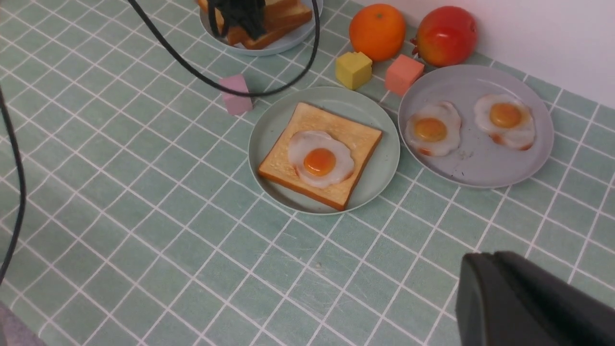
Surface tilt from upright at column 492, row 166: 90 degrees
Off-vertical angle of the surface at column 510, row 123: 79 degrees
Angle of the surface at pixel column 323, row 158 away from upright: 87 degrees
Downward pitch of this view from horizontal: 60 degrees
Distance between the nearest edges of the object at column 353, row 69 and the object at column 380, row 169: 13 millimetres
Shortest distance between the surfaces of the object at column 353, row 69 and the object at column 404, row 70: 20 millimetres
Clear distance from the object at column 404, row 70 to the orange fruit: 16 millimetres
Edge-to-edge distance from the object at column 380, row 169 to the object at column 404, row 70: 38 millimetres
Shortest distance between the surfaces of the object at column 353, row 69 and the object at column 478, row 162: 57 millimetres
